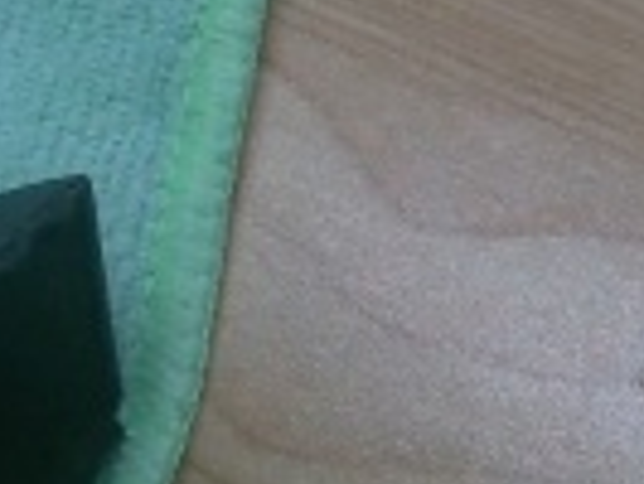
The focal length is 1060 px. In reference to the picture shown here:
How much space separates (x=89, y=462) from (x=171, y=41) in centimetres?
4.8

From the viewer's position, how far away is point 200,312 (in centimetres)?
10.6

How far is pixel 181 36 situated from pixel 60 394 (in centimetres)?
4.9

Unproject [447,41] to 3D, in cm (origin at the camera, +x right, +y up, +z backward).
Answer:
(1.4, 2.2, -11.2)

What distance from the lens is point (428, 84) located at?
111 mm

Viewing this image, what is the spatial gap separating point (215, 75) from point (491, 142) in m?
0.031

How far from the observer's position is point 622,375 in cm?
9.6

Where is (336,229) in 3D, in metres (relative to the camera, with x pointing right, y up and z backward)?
(0.002, 0.001, -0.107)

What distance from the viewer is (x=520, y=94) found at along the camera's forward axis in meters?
0.109

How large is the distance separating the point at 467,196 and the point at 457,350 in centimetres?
1.6

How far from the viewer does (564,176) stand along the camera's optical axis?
104 millimetres

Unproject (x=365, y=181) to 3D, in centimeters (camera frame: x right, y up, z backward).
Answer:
(0.5, 0.6, -10.8)

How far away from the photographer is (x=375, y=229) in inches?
4.18

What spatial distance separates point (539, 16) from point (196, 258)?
0.145 feet

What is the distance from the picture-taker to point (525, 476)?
95mm

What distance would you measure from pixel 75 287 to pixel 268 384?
0.025 m

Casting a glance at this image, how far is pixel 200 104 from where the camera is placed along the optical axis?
0.377 ft

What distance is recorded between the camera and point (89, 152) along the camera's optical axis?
0.115 metres
